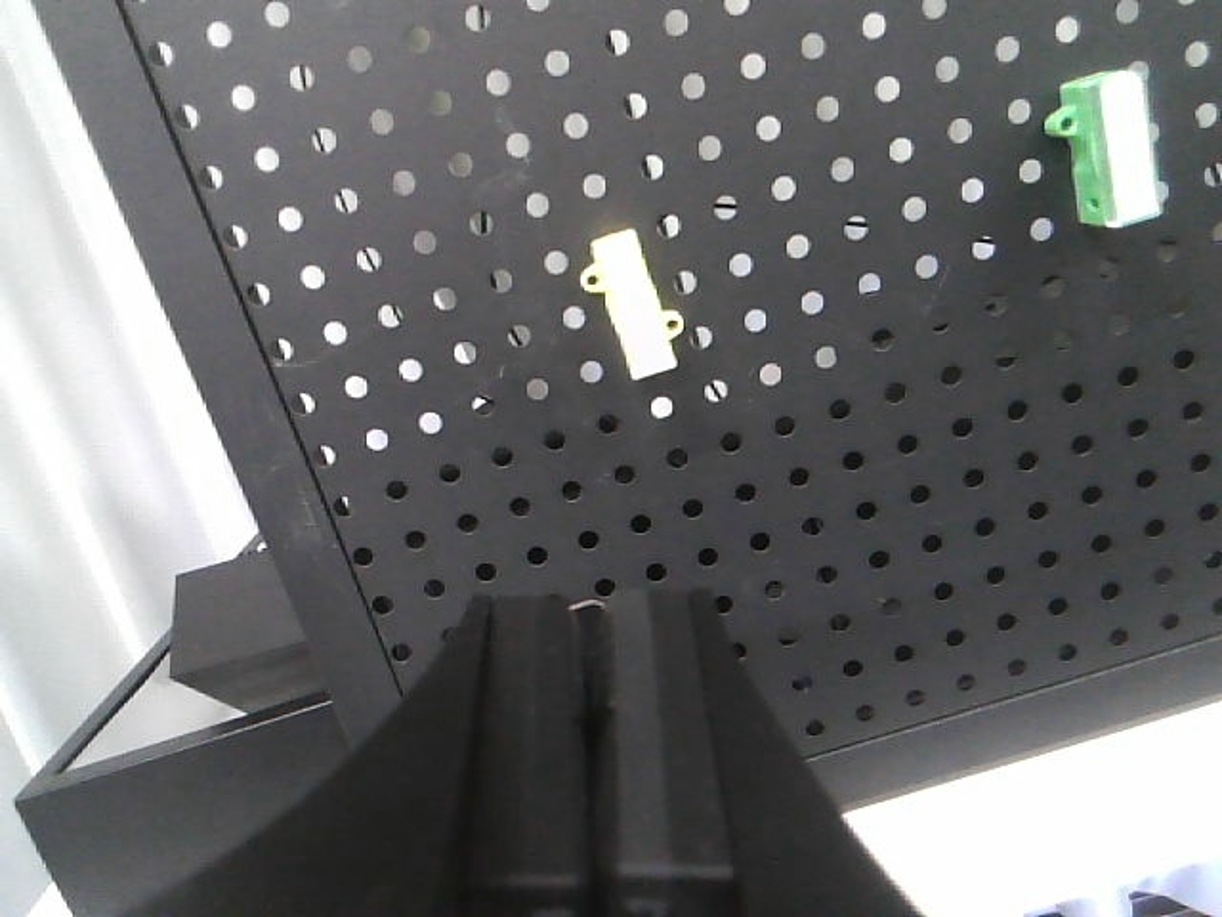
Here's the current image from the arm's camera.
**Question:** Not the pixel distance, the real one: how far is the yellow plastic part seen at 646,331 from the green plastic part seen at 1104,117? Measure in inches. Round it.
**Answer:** 5

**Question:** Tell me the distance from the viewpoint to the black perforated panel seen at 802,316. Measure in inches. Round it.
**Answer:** 10

